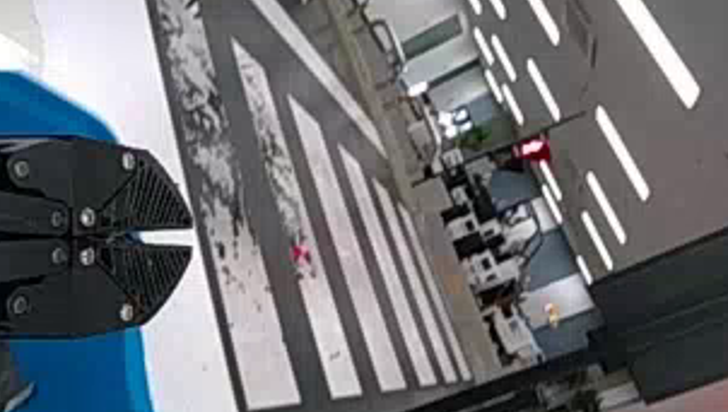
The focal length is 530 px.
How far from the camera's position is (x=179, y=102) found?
7.541ft

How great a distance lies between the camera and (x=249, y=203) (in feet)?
8.277

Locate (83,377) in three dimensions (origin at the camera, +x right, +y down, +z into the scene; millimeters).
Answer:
(-150, 92, 271)

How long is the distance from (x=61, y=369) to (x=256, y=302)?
1944 millimetres

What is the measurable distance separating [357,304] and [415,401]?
88.9 cm

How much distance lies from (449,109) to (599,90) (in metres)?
3.684

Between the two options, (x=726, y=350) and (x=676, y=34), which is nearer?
(x=726, y=350)

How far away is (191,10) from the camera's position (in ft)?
9.511

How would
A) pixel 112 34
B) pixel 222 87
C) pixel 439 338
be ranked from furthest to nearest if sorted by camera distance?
pixel 439 338 > pixel 222 87 > pixel 112 34

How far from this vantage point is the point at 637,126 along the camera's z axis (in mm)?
5447

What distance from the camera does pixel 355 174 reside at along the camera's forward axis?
4991 millimetres

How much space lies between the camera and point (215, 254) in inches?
79.49

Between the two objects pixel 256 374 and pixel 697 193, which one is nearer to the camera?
pixel 256 374

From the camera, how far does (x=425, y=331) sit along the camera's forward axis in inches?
191.41

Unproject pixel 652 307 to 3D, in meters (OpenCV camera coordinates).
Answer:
(0.736, 0.259, 1.330)

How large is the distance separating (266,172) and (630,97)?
13.545 ft

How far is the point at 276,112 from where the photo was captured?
11.573 feet

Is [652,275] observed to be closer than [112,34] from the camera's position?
No

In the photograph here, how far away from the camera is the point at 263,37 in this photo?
4.073 metres

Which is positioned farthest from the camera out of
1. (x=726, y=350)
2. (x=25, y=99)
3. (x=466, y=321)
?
(x=466, y=321)

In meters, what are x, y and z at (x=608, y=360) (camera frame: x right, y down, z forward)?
(0.602, 0.381, 1.275)

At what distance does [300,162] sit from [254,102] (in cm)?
53.7

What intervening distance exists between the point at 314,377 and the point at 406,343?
1.836m
